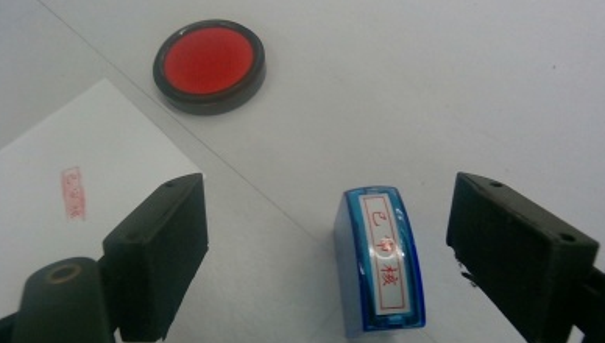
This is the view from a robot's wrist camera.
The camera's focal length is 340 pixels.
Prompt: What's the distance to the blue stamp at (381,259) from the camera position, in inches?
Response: 4.3 inches.

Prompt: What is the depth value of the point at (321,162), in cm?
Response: 18.7 centimeters.

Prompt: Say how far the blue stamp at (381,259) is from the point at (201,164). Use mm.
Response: 119 millimeters.

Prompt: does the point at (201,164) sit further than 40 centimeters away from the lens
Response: No.

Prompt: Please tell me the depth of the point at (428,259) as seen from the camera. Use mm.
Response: 162 millimeters.

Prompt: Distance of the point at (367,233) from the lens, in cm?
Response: 11.2 centimeters.

